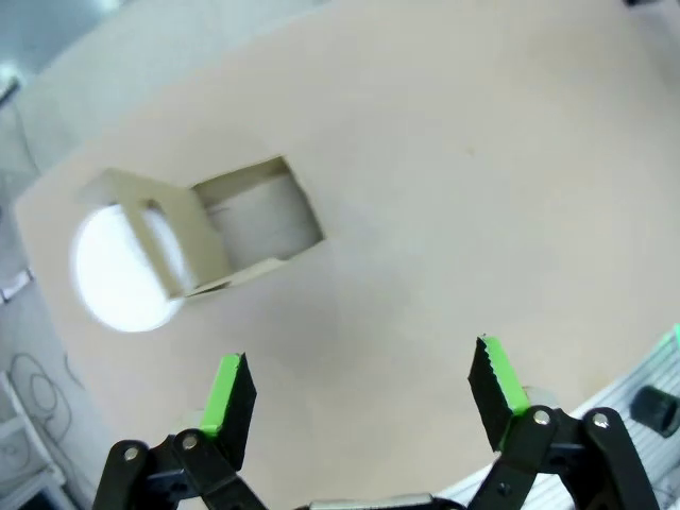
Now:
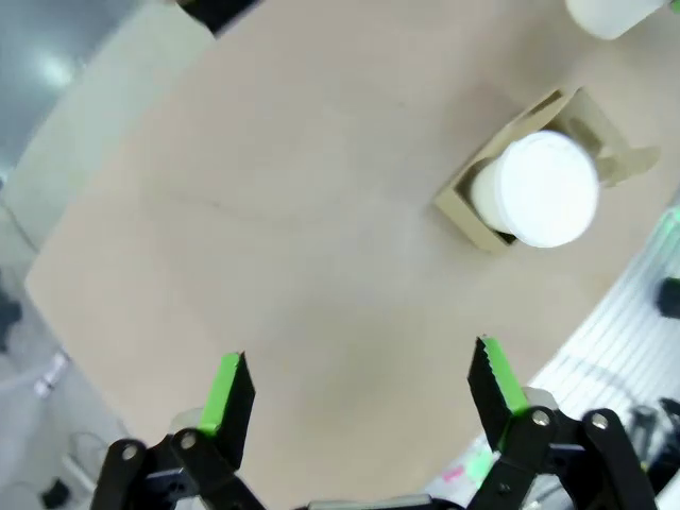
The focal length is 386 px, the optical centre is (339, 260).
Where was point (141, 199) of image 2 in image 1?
[168, 159]
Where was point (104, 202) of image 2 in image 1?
[126, 149]
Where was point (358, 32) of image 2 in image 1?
[449, 62]
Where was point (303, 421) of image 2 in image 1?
[273, 439]
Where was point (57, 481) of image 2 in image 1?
out of view
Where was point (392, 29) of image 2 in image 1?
[483, 70]
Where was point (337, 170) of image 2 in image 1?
[387, 198]
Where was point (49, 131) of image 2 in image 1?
[82, 48]
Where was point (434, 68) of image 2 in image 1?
[512, 125]
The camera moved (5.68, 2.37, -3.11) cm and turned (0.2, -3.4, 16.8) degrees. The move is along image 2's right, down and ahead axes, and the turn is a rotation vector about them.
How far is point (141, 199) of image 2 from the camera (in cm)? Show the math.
Match in image 1: (168, 159)
Lens distortion: too large to triangulate
Estimated depth ≈ 45.4 cm
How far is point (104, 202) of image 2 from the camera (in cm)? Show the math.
Match in image 1: (126, 149)
Lens distortion: too large to triangulate
Estimated depth ≈ 45.7 cm
